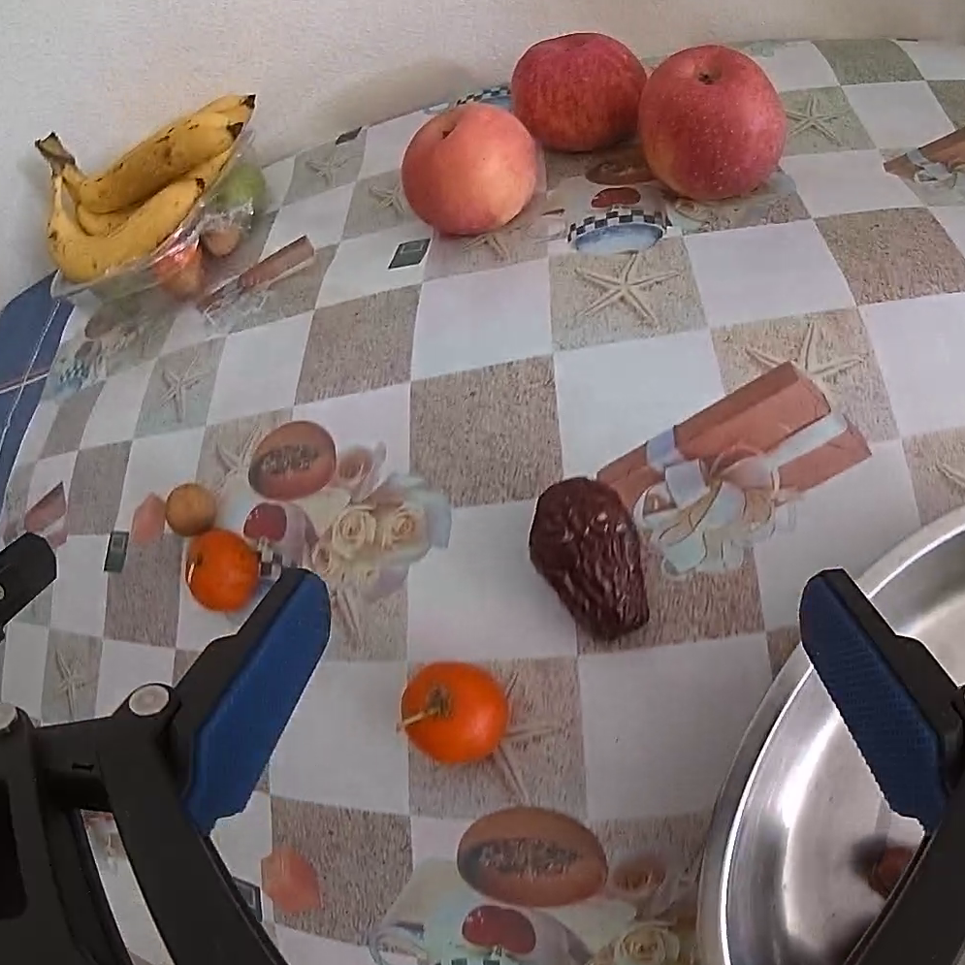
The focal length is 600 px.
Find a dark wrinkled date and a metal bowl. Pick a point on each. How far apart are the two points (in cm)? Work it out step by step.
Dark wrinkled date: pixel (591, 572), depth ≈ 19.0 cm
Metal bowl: pixel (807, 810), depth ≈ 15.4 cm
Offset in the image plane ≈ 11.0 cm
Depth offset = 19.0 - 15.4 = 3.6 cm
Distance = √(offset in the image plane² + depth offset²) = √(11.0² + 3.6²) = 11.6 cm
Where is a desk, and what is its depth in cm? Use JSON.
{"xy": [467, 325], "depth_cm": 28.0}
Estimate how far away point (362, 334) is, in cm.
29.6
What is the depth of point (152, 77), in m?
0.344
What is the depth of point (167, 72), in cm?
34.4
